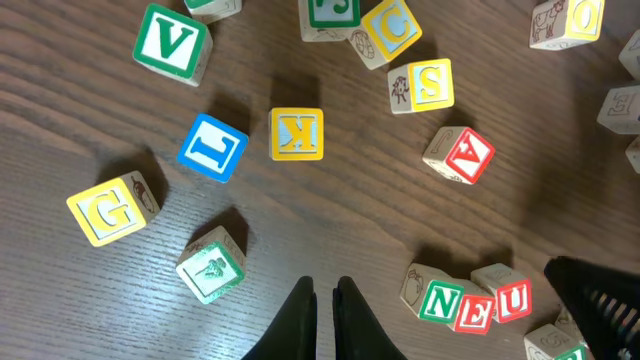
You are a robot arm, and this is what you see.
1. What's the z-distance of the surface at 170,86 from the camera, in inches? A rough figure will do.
Depth: 8 in.
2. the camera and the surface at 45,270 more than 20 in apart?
no
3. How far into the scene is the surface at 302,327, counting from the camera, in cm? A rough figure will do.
The camera is 7 cm from the surface at 302,327.
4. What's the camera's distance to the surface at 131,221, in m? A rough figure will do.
It's about 0.17 m away.
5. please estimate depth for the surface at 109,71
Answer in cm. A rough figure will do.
That's 19 cm.
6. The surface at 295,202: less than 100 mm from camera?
no
